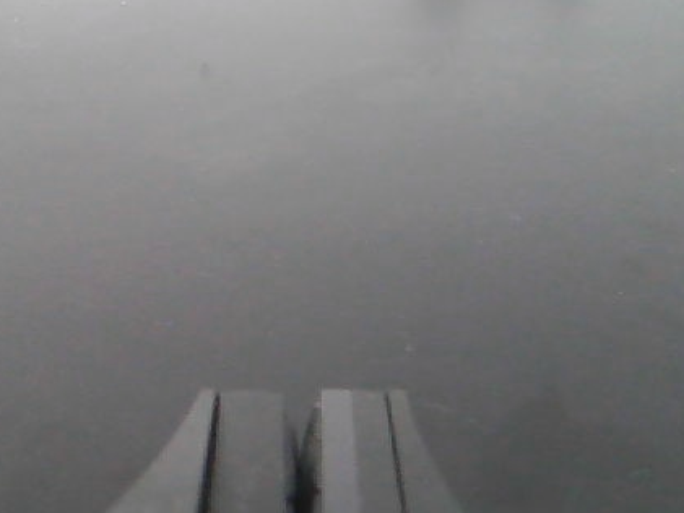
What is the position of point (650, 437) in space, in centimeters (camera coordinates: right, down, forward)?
(10.3, 6.1, 27.7)

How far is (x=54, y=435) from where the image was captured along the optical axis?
0.286 meters

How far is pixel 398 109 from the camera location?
1.603 ft

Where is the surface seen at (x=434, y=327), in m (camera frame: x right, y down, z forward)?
(0.037, 0.029, 0.327)

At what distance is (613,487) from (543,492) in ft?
0.072

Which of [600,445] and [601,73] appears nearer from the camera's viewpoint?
[600,445]

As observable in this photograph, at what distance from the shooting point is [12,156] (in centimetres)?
46.6

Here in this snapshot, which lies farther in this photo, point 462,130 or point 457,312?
point 462,130

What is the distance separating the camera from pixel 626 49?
54.3 centimetres

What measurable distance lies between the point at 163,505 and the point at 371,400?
0.034m

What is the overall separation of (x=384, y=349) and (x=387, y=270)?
5.2cm

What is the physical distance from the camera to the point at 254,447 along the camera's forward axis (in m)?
0.100

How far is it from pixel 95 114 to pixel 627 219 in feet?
1.068

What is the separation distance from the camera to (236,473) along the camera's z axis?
0.096m

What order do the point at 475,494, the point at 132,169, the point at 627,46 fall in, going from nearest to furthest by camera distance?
the point at 475,494, the point at 132,169, the point at 627,46

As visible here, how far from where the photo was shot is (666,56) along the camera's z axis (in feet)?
1.747

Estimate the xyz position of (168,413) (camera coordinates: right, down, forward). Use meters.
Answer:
(-0.064, 0.058, 0.293)

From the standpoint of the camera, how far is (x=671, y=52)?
1.755 feet

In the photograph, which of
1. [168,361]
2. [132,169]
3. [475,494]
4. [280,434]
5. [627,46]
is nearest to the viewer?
[280,434]

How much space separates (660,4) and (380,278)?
39.3cm

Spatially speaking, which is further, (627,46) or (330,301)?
(627,46)

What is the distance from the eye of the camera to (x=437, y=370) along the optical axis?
0.306 metres

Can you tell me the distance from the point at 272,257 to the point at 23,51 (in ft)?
1.152
